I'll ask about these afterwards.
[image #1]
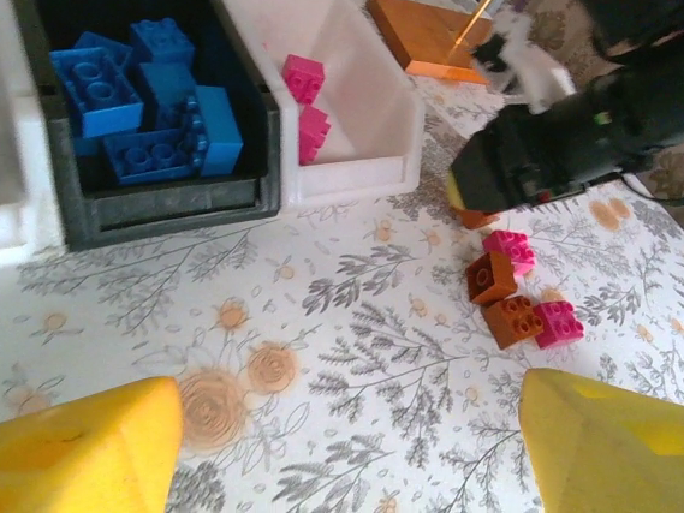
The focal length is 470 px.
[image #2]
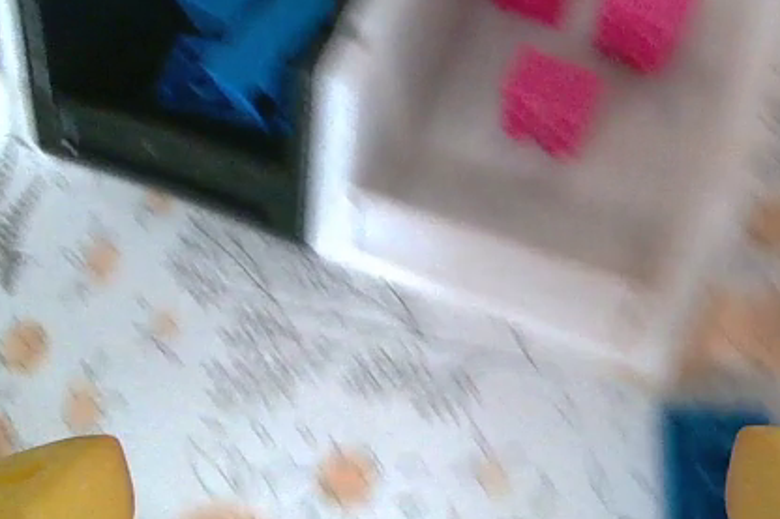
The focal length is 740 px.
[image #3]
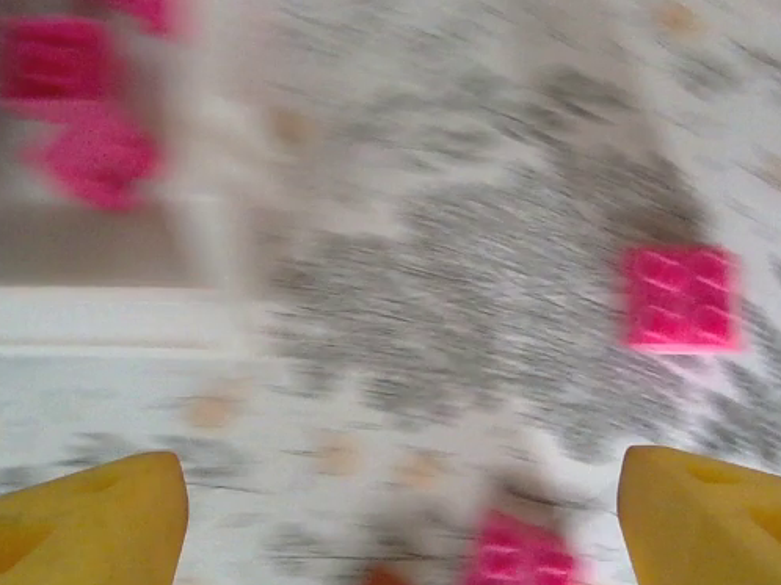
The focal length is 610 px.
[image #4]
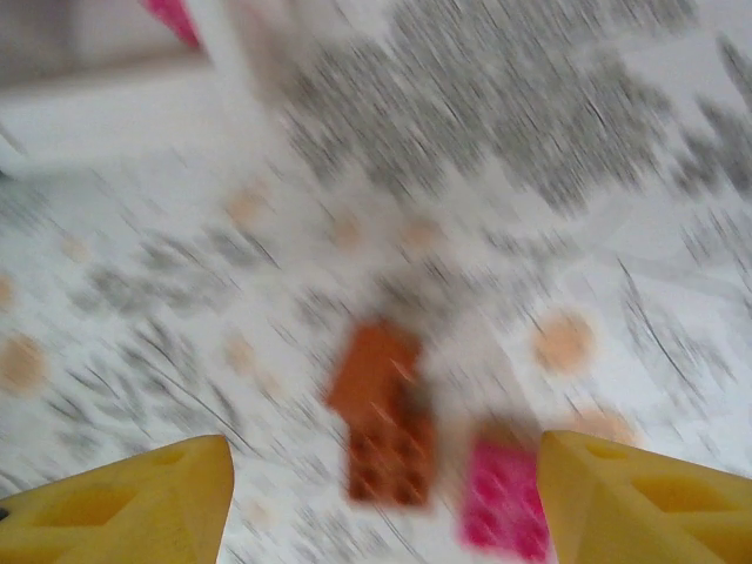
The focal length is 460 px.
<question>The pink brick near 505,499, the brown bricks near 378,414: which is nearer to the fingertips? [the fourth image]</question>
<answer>The brown bricks</answer>
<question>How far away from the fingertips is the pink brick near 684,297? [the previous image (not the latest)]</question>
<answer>128 mm</answer>
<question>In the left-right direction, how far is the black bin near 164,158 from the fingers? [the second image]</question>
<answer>92 mm left</answer>
